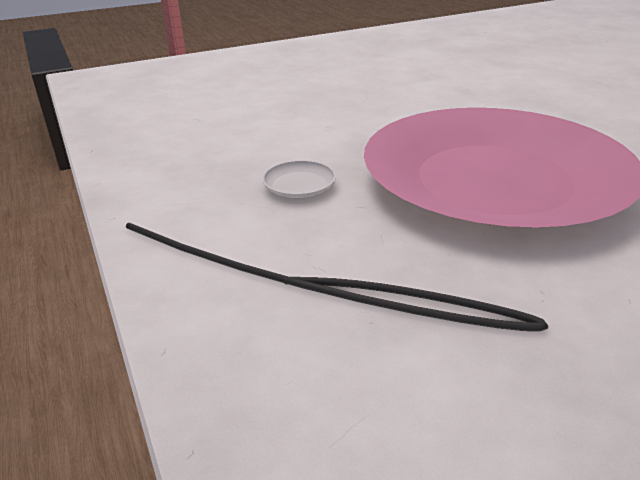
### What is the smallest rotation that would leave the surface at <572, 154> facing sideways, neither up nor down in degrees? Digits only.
67

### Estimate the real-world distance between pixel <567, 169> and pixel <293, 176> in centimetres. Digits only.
21

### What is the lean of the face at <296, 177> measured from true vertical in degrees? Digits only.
90

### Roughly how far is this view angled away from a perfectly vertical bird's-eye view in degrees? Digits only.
57

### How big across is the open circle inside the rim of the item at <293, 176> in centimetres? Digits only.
5

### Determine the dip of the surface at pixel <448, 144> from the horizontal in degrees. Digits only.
20

